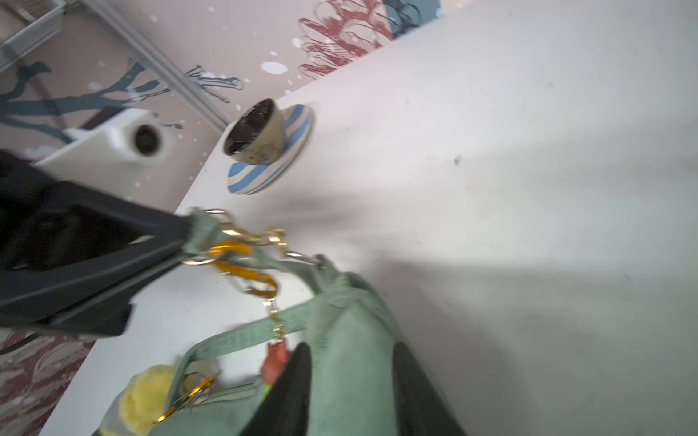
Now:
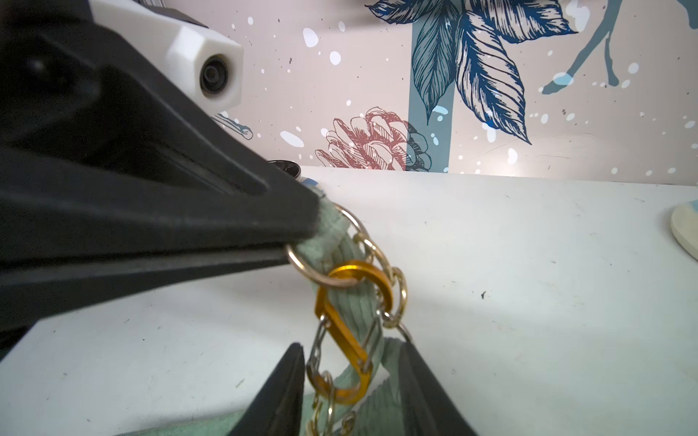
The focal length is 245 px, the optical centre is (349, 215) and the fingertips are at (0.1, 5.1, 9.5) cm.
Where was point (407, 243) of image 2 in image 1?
[386, 136]
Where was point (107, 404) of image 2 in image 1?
[211, 321]
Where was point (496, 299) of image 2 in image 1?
[472, 158]
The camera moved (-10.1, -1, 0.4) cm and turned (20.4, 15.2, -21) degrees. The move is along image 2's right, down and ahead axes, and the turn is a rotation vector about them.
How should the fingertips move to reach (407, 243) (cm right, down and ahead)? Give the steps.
In image 1: (386, 136)
Lens distortion: small
Corrected for the turn = (386, 136) rotated by (-20.4, -15.2, 21) degrees = (330, 231)
Parallax in x = 330 - 407 = -77 px
Pixels from centre = 330 - 349 = -19 px
Depth = (focal length · move right - pixels from centre · move ahead) / parallax = (245 · (-10.1) - (-19) · 0.4) / (-77) = (-2474.5 - (-7.6)) / (-77) = -2466.9 / (-77) = 32.0 cm
Right of the camera ≈ 7.5 cm
Down from the camera ≈ 3.4 cm
From the fingertips = (right, down, depth) - fingertips = (7.5, 3.4, 32.0) - (0.1, 5.1, 9.5) = (7.4, -1.7, 22.5) cm
Between the fingers? no
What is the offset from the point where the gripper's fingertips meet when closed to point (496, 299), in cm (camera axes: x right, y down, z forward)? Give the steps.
In image 1: (472, 158)
Lens distortion: small
Corrected for the turn = (472, 158) rotated by (-20.4, -15.2, 21) degrees = (396, 279)
Parallax in x = 396 - 496 = -100 px
Pixels from centre = 396 - 349 = 47 px
Depth = (focal length · move right - pixels from centre · move ahead) / parallax = (245 · (-10.1) - 47 · 0.4) / (-100) = (-2474.5 - 18.8) / (-100) = -2493.3 / (-100) = 24.9 cm
Right of the camera ≈ 14.9 cm
Down from the camera ≈ 8.0 cm
From the fingertips = (right, down, depth) - fingertips = (14.9, 8.0, 24.9) - (0.1, 5.1, 9.5) = (14.8, 2.9, 15.4) cm
Between the fingers? no
